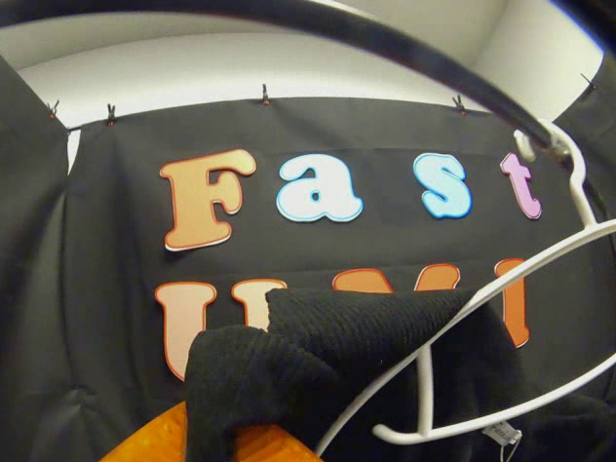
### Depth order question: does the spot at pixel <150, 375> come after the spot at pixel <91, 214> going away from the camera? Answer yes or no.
No

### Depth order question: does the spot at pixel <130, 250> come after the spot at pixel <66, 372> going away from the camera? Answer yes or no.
Yes

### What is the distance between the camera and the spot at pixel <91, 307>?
653 mm

